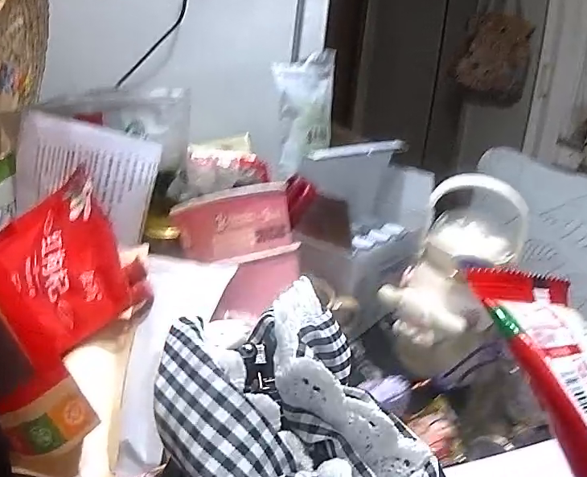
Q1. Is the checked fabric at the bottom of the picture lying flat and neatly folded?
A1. No, it is bunched up in a loose heap.

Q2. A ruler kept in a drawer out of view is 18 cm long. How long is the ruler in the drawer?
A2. The ruler in the drawer is 18 cm long.

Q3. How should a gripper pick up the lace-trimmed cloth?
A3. Pinch a raised fold and lift gently.

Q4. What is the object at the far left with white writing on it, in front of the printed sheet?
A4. It is a red packet with white lettering.

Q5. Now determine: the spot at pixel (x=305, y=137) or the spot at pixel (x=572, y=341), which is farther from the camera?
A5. spot at pixel (x=305, y=137)

